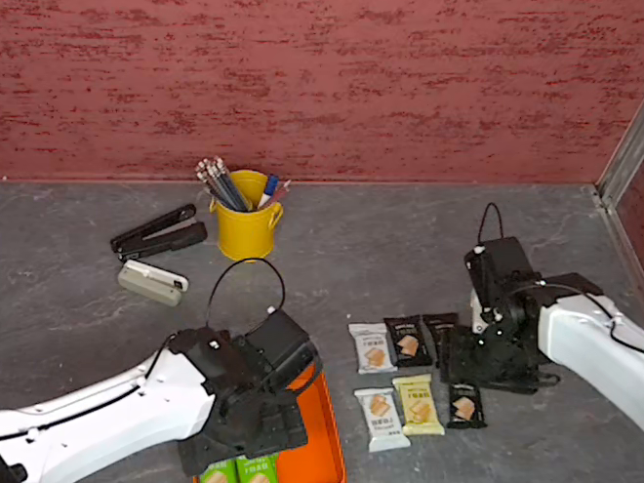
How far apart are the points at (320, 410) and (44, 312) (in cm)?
43.7
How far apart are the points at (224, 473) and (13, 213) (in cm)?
59.6
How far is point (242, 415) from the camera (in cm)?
63.3
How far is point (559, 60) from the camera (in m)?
1.077
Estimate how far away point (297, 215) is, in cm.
120.7
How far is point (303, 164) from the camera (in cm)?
124.4
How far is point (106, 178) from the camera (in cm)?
127.1
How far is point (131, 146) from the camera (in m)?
1.213
